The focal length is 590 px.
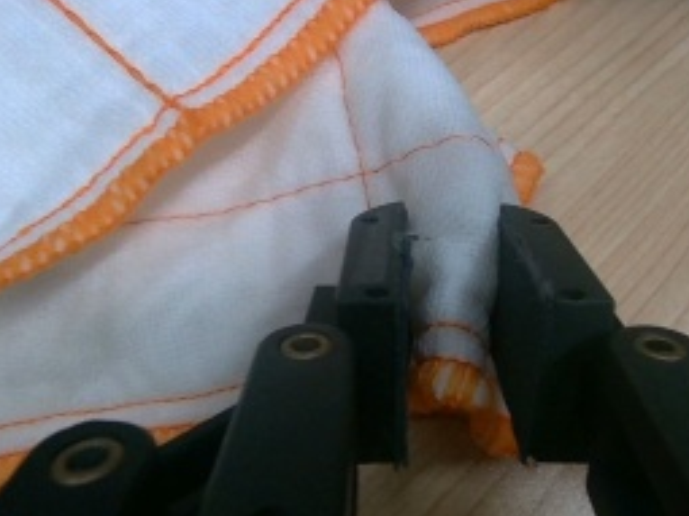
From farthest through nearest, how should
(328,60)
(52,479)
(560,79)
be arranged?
1. (560,79)
2. (328,60)
3. (52,479)

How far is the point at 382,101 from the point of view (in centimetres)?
10.0

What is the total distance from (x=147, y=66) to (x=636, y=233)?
10.7cm

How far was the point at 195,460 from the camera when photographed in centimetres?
6.8

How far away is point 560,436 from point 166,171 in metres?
0.079

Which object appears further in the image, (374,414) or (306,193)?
(306,193)

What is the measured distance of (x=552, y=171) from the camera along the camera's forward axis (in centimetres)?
13.2

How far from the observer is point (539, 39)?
149mm

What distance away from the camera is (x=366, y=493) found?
0.353 ft

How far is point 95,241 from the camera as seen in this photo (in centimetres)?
11.8

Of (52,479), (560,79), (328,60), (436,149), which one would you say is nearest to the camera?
(52,479)

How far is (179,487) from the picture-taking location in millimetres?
67

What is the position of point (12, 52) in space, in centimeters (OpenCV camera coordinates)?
(-6.3, -3.9, 11.5)

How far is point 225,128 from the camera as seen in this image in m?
0.110

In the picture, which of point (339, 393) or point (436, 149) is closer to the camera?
point (339, 393)

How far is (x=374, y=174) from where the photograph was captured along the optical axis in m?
0.102

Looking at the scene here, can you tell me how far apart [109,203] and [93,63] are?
29 mm

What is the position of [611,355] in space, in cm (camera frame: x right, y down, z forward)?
(3.2, 1.2, 6.7)

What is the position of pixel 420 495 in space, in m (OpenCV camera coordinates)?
(0.014, 0.043, 0.107)

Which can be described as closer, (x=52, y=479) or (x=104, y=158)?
(x=52, y=479)

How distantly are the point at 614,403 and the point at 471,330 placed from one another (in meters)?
0.025

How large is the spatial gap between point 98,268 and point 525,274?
0.079 meters

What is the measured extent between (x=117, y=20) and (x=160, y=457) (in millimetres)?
88
